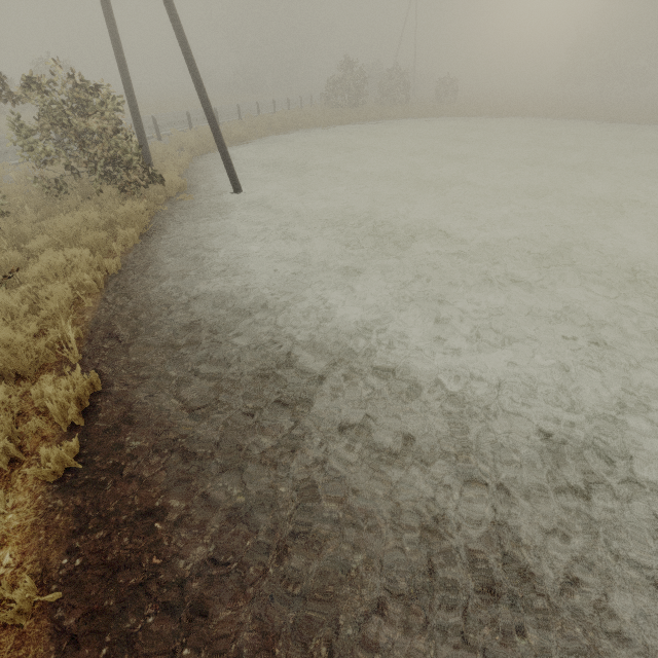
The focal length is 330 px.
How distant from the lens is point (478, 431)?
376 cm

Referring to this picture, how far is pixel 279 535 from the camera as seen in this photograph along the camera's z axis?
112 inches

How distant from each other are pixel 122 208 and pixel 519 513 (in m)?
8.99

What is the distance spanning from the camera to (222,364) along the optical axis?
4496 millimetres

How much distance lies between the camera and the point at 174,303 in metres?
5.63

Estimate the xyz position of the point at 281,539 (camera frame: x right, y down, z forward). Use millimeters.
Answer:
(-410, 1802, 2820)

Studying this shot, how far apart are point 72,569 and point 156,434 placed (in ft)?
4.10

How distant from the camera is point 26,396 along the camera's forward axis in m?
3.97

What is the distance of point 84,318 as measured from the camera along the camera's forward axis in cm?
522

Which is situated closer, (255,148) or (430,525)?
(430,525)

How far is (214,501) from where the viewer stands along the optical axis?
3.06 metres

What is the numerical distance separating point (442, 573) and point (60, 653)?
110 inches

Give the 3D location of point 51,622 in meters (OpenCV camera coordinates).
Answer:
(-1.99, 2.11, 2.36)

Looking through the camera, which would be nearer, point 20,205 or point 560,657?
point 560,657

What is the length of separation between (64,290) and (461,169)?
1479cm

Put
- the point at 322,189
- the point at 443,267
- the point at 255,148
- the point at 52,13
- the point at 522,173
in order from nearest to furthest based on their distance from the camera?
the point at 443,267 → the point at 322,189 → the point at 522,173 → the point at 255,148 → the point at 52,13

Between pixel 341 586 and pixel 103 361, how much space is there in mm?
4016

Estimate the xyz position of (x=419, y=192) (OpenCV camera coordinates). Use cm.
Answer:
(315, -472, 1141)

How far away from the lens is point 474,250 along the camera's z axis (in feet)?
25.5

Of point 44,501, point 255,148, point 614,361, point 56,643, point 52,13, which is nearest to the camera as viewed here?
point 56,643

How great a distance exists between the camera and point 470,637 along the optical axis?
2355 mm
